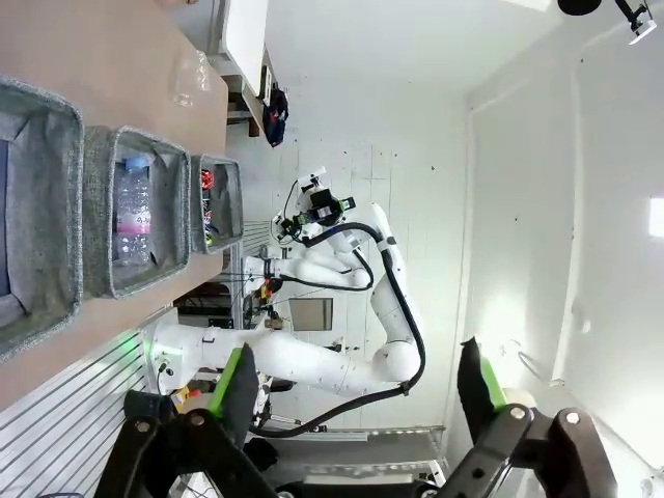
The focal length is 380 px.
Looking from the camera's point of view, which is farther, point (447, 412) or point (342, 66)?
point (447, 412)

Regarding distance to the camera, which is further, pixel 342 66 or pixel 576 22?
pixel 342 66

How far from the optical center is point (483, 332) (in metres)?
3.172

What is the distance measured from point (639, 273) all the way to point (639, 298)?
12.1cm

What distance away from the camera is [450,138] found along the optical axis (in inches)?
139.60

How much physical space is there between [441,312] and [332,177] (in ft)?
5.761

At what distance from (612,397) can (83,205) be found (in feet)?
7.363

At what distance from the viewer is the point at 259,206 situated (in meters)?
3.701

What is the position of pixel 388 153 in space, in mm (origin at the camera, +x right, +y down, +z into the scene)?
(526, -1008, 3585)

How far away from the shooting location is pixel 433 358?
380.0cm

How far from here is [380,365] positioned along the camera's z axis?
92.1 cm

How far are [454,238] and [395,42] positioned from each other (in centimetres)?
198.5

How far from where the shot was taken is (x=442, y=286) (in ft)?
12.168

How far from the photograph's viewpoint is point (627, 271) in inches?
58.89

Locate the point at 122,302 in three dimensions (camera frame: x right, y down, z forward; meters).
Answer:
(-0.354, 0.078, 0.556)

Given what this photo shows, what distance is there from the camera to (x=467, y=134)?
11.615 ft

